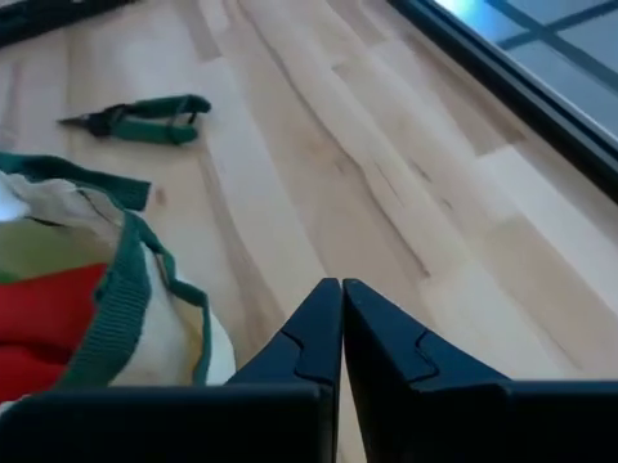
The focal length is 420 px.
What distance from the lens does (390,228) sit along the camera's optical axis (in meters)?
0.27

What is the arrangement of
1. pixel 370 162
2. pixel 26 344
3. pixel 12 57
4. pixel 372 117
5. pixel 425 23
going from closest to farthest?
pixel 26 344 < pixel 370 162 < pixel 372 117 < pixel 425 23 < pixel 12 57

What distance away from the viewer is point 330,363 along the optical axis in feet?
0.21

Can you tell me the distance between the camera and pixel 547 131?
0.968 feet

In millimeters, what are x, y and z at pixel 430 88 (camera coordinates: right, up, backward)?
(102, 120, -348)

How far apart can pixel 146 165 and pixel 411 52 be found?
0.26 metres

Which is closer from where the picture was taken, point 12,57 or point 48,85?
point 48,85

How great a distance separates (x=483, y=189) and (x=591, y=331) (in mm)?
106

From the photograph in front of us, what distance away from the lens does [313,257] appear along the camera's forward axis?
271mm

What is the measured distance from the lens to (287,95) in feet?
1.22

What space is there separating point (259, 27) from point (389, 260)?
32.3cm

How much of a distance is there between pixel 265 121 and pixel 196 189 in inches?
3.41

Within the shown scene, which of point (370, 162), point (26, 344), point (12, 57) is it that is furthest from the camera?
point (12, 57)

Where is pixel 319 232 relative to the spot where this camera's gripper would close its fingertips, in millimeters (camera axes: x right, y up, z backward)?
(-3, 17, -173)

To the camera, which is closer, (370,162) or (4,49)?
(370,162)

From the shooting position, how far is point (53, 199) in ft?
0.49

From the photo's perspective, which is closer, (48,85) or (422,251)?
(422,251)

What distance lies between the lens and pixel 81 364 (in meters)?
0.11

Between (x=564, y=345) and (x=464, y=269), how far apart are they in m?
0.06

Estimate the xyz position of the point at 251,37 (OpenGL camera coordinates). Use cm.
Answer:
(-6.1, 20.6, -44.1)

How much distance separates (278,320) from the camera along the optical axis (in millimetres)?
249

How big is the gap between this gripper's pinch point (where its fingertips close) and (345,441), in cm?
12.9

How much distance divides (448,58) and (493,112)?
3.12 inches

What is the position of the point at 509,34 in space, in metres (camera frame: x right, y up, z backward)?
(0.861, 0.849, -1.774)

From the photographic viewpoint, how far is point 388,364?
66 millimetres

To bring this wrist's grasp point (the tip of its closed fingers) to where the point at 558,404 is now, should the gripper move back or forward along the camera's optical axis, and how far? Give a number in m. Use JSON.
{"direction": "back", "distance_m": 0.074}

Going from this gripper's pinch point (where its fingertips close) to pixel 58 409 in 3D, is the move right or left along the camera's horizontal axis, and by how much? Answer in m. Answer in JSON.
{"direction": "left", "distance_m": 0.031}
